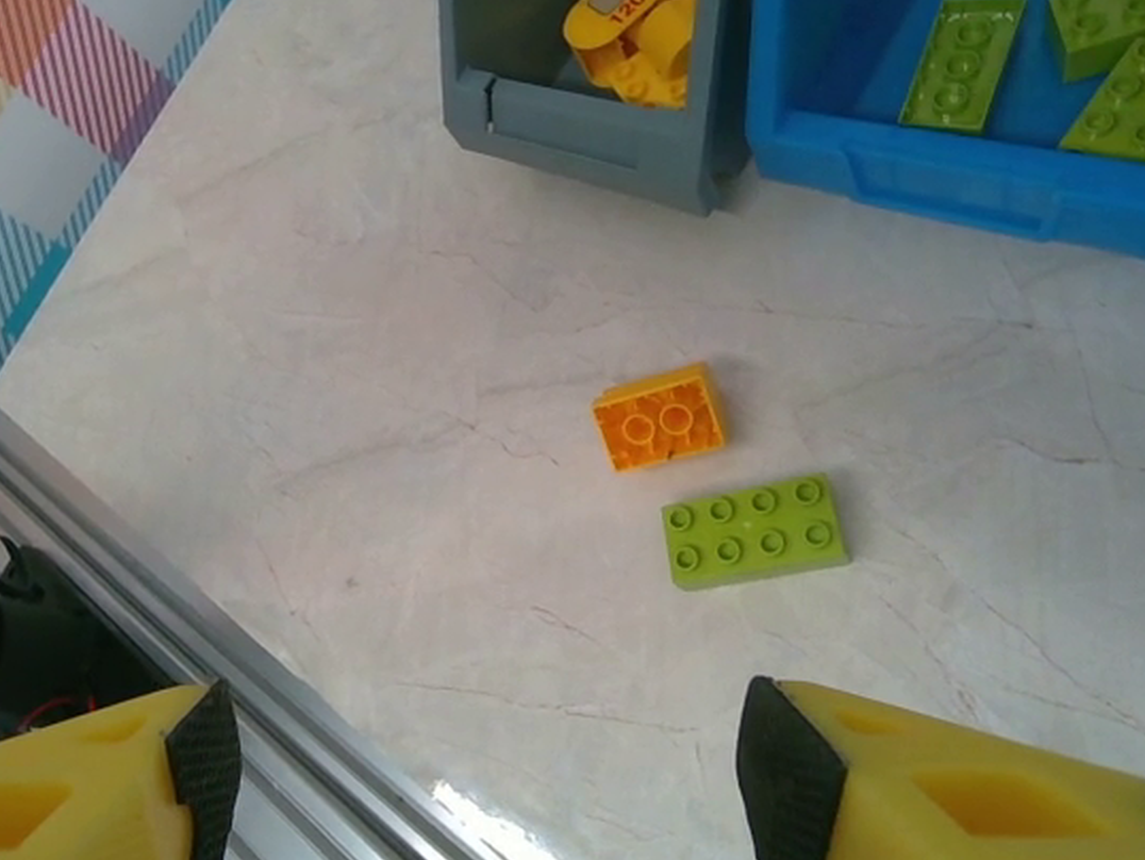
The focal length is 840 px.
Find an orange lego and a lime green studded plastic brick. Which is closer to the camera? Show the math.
Orange lego: pixel (665, 418), depth ≈ 34.4 cm
Lime green studded plastic brick: pixel (760, 531), depth ≈ 31.2 cm
Comparison: 31.2 < 34.4
Answer: lime green studded plastic brick
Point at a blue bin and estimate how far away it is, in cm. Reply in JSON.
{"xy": [839, 26], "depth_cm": 33.4}
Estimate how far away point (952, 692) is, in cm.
28.2
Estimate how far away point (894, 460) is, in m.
0.316
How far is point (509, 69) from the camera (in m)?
0.439
